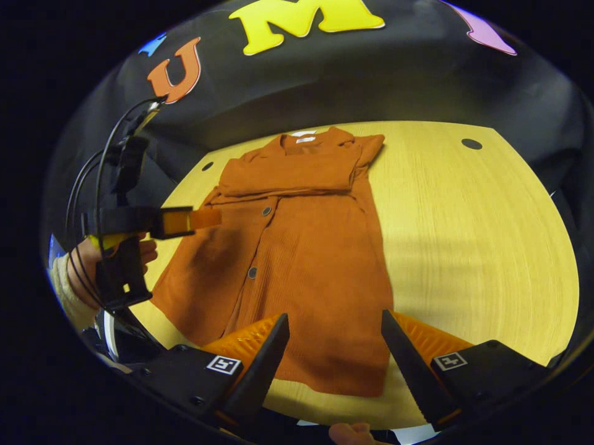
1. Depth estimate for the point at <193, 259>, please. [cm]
The camera is 36.3 cm from the point at <193, 259>.
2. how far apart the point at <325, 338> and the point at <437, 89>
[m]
My estimate is 0.638 m.
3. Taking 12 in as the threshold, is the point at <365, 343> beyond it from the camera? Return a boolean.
False
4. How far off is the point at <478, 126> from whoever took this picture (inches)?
13.0 in from the camera.
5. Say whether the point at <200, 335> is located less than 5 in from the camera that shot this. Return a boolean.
False
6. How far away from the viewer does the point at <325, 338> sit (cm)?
Depth: 19.2 cm.
